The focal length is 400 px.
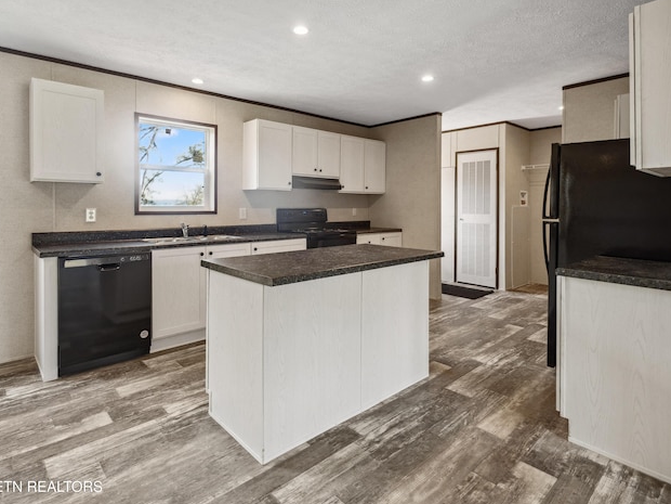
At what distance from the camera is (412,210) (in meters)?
5.59

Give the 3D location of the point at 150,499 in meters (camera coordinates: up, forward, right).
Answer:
(-1.03, 1.68, -0.77)

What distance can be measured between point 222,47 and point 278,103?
5.40 feet

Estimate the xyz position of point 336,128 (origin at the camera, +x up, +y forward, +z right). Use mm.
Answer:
(1736, 5614, 9)

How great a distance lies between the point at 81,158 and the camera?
3215 millimetres

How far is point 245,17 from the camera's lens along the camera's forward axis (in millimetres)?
2672

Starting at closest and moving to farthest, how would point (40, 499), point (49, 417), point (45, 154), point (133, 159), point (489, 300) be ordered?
point (40, 499)
point (49, 417)
point (45, 154)
point (133, 159)
point (489, 300)

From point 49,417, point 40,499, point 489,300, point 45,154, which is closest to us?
point 40,499

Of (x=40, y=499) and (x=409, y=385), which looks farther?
(x=409, y=385)

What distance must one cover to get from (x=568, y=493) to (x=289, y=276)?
1524mm

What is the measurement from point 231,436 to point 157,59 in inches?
118

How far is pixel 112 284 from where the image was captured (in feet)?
10.2

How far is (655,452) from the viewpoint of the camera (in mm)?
1808

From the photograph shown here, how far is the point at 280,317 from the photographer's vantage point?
1.94m

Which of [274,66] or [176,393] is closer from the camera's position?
[176,393]

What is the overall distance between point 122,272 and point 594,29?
3.93 metres

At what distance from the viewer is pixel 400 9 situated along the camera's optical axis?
2553 mm

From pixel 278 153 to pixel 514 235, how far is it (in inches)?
155

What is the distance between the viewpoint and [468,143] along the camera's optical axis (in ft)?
21.1

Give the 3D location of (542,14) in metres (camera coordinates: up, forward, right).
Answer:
(1.56, 2.61, 1.36)

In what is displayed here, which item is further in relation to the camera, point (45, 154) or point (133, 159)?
point (133, 159)

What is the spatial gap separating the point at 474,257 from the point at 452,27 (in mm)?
4280

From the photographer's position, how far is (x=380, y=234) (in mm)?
5443
